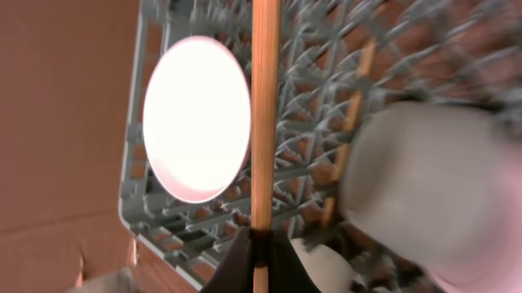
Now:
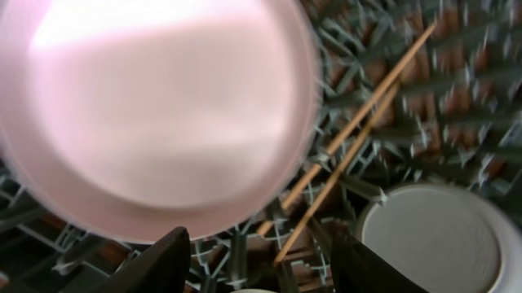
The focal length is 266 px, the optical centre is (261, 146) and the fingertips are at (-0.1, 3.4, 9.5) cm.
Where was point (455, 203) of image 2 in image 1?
[395, 115]
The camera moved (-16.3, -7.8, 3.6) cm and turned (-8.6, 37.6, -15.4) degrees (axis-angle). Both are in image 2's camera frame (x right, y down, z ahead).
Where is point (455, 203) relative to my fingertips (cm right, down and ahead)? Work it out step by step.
In image 1: (395, 115)
Lens distortion: small
Without the rotation = (395, 115) rotated by (8.6, -37.6, 15.4) degrees = (221, 89)
Shift in x = 221 - 455 = -234 px
Pixels from centre = 221 - 261 = -40 px
Depth = (focal length * move right - pixels from centre * move ahead) / shift = (266 * (-16.3) - (-40) * 3.6) / (-234) = (-4335.8 - (-144)) / (-234) = -4191.8 / (-234) = 17.9 cm
Right of the camera = (x - centre x) * depth / focal length = (455 - 261) * 17.9 / 266 = 13.1 cm
Down from the camera = (y - centre y) * depth / focal length = (203 - 146) * 17.9 / 266 = 3.8 cm
From the fingertips = (right, down, depth) - fingertips = (13.1, 3.8, 17.9) - (-0.1, 3.4, 9.5) = (13.2, 0.4, 8.4) cm
Would the fingertips close on that exact spot? no
